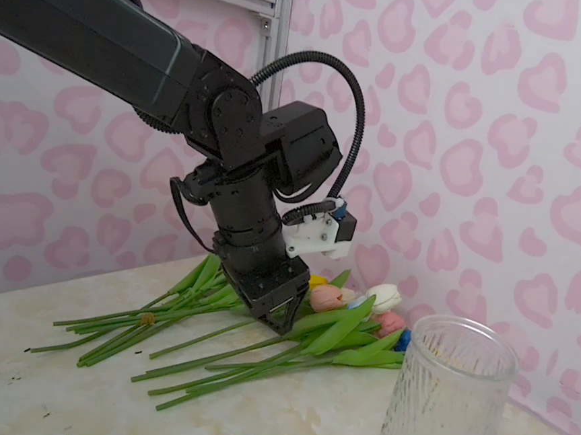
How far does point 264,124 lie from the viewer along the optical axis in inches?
16.55

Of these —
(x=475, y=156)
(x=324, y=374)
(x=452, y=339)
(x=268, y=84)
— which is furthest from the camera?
(x=268, y=84)

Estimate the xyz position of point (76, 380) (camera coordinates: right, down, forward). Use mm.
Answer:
(-209, 156, 491)

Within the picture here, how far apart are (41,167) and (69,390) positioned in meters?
0.332

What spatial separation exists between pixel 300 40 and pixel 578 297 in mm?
586

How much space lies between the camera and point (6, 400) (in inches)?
18.04

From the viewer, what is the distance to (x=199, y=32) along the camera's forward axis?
763 millimetres

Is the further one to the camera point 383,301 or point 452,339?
point 383,301

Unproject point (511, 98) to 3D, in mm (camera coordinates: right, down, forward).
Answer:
(281, -141, 540)

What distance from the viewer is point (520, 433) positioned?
47.5cm

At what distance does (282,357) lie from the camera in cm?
54.0

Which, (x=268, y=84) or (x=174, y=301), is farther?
(x=268, y=84)

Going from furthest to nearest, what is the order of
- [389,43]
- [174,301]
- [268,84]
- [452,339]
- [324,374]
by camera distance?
[268,84] > [389,43] > [174,301] > [324,374] > [452,339]

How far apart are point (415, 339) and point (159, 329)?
15.78 inches

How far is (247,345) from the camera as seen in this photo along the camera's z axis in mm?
575

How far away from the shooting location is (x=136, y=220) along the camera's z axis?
2.626 ft

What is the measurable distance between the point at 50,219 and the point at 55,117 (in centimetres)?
13.6

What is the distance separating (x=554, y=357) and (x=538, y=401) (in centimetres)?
6.5

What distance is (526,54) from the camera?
52.4cm

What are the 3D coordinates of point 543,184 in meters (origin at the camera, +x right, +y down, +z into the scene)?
(0.313, -0.038, 0.515)

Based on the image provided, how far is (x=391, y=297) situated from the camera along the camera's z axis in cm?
58.9

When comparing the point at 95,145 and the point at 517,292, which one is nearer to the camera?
the point at 517,292

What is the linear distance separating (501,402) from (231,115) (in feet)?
0.860
